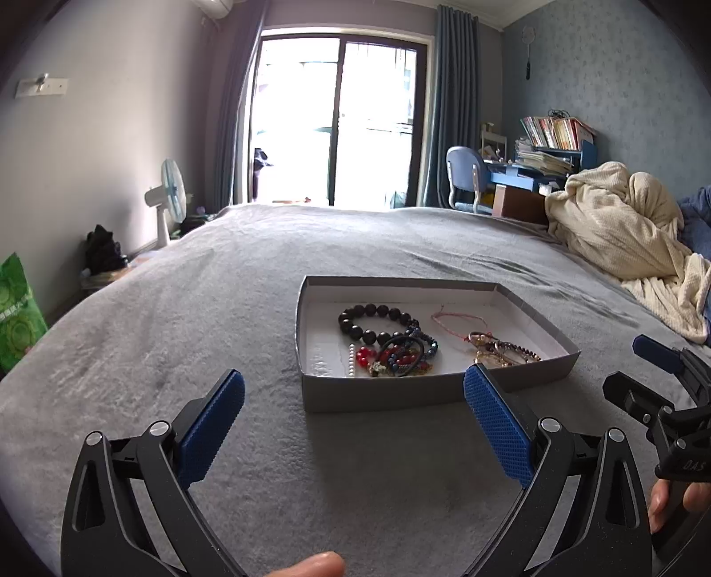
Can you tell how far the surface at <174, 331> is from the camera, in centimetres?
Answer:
Approx. 24.9 centimetres.
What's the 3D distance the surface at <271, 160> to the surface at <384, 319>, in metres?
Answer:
Approx. 2.893 metres.
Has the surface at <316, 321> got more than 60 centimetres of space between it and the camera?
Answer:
No.
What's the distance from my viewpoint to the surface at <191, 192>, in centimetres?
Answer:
Approx. 194.8 centimetres.
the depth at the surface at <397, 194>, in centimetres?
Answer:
Approx. 256.6 centimetres.
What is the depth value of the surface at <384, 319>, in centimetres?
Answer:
Approx. 32.4 centimetres.
